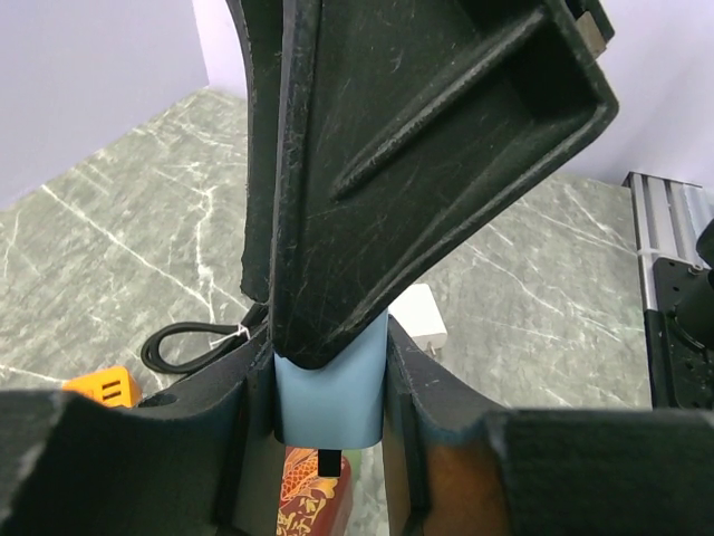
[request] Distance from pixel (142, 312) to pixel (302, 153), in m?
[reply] Estimated: 0.387 meters.
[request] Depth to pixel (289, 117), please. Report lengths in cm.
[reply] Roughly 7.7 centimeters from the viewpoint.
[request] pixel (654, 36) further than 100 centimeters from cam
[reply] No.
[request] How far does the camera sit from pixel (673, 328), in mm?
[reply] It's about 409 millimeters away.
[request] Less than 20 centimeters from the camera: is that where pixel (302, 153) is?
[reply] Yes.
